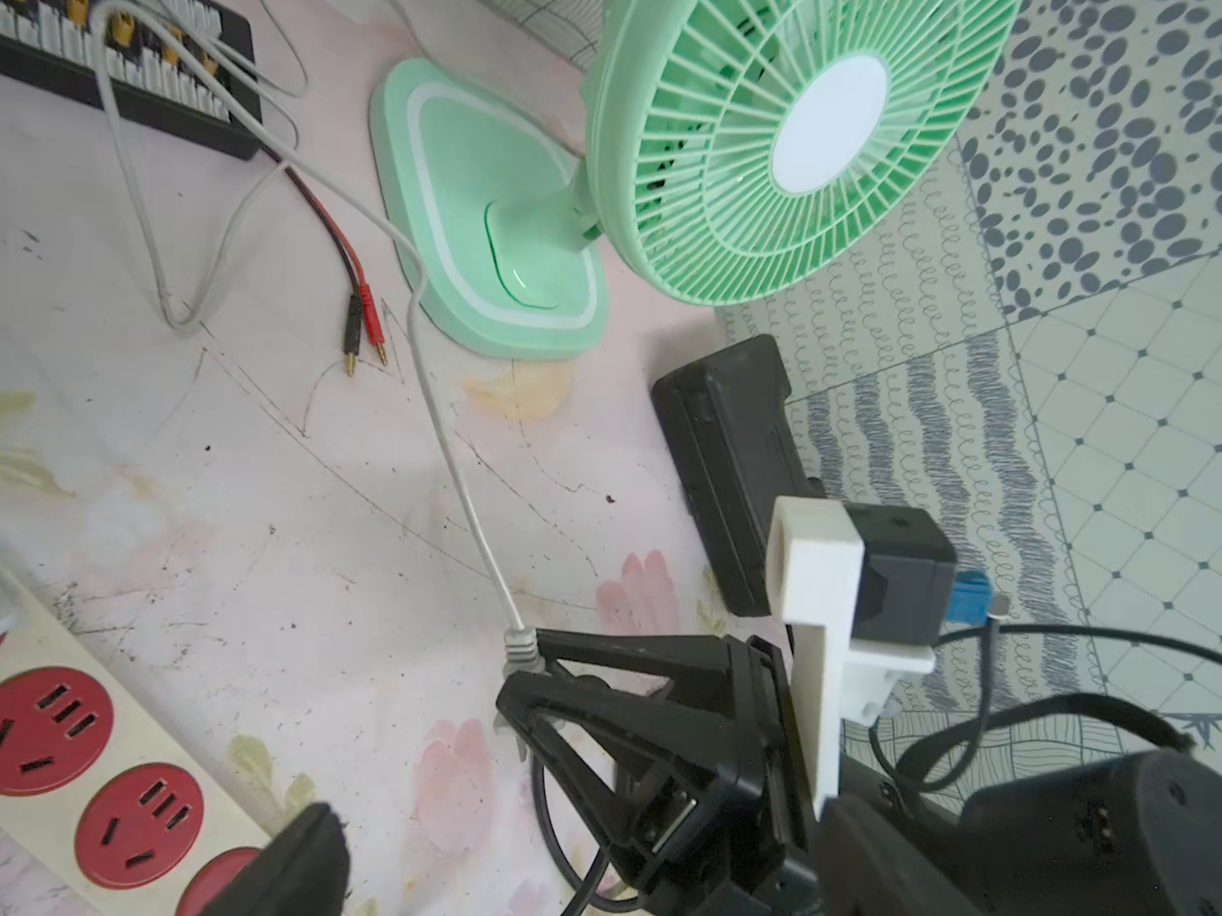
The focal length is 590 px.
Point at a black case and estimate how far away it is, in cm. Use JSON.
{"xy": [719, 400], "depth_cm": 52.1}
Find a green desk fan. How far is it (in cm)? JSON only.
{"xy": [777, 110], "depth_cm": 26.5}
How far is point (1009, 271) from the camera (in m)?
0.58
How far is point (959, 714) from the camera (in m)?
0.63
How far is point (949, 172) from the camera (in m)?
0.60
